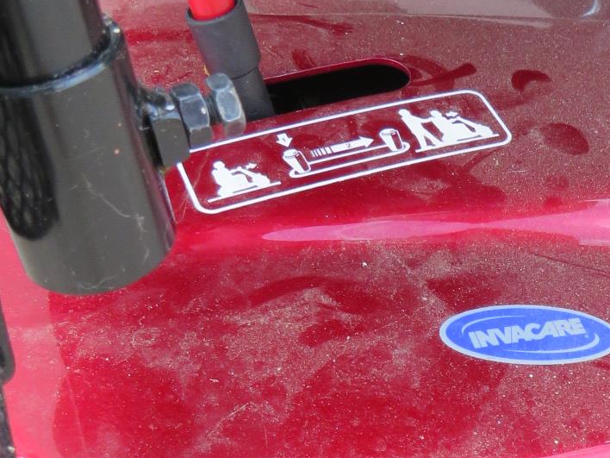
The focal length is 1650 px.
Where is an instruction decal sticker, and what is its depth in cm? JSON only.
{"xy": [339, 147], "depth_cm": 58.4}
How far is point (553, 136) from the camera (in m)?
0.60
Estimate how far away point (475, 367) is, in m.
0.52
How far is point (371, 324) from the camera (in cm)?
52.9
